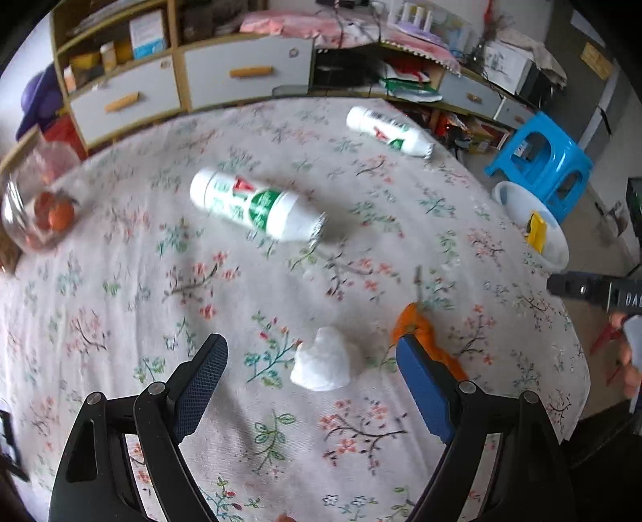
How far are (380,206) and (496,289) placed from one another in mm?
139

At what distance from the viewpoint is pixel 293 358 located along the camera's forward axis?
0.145 m

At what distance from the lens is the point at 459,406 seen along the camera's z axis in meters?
0.060

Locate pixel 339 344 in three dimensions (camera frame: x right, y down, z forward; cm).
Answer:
(1.5, 4.3, 13.6)

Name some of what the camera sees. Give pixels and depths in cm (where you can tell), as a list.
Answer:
- flower-patterned cloth (249, 305): 15.9 cm
- blue plastic stool (542, 161)

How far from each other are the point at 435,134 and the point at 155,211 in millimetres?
1125

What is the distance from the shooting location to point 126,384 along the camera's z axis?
0.115 meters

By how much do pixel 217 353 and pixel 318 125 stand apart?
300 mm

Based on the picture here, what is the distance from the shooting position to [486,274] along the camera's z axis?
0.633 feet

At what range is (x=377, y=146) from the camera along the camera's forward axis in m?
0.276

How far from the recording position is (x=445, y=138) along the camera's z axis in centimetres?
83.5

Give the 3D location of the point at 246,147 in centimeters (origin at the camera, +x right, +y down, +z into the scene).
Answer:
(-7.6, -13.9, 24.7)

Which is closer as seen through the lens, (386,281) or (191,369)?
(191,369)

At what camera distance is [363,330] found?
6.24 inches

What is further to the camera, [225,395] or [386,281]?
[386,281]

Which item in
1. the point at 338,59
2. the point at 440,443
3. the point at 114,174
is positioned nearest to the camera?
the point at 440,443

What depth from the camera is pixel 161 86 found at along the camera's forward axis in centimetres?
44.3

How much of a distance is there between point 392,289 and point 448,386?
11.1cm
